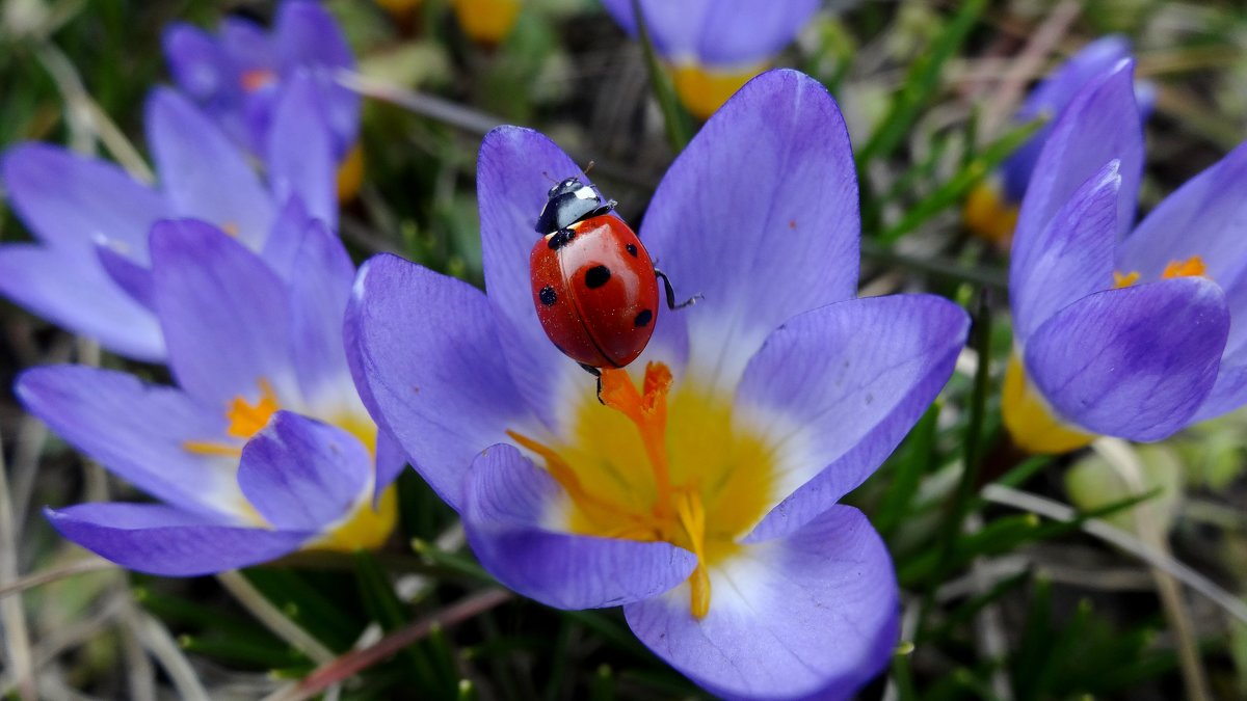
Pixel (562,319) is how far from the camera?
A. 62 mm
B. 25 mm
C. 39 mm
A
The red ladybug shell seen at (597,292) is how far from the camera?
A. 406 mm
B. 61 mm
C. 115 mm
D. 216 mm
B
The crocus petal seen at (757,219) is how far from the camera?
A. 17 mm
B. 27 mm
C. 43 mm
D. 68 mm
D
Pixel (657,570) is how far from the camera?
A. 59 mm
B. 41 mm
A
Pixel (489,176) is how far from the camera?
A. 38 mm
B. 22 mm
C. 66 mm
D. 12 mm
C
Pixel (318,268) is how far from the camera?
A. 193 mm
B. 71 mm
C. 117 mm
B
